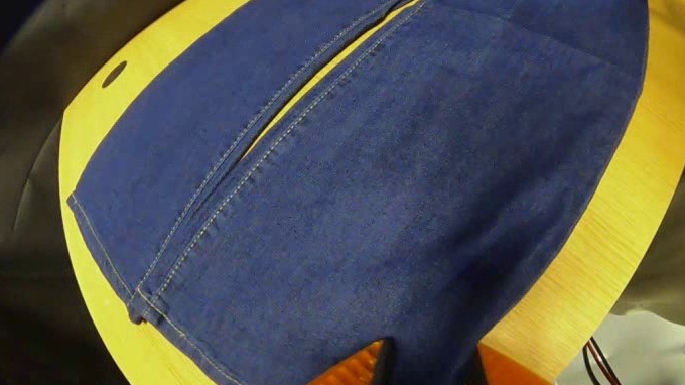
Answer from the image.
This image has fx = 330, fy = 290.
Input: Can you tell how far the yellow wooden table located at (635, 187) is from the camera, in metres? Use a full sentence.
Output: The z-distance from the camera to the yellow wooden table located at (635, 187) is 0.110 metres.
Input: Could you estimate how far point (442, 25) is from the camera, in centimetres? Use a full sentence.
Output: The camera is separated from point (442, 25) by 18.1 centimetres.
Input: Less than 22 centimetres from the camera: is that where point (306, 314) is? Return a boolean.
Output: True
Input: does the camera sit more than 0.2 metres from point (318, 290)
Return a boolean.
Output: False
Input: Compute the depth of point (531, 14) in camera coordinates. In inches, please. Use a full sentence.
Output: In this image, the depth of point (531, 14) is roughly 6.7 inches.
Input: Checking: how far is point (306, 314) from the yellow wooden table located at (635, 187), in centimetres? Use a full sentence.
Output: The distance of point (306, 314) from the yellow wooden table located at (635, 187) is about 17.4 centimetres.
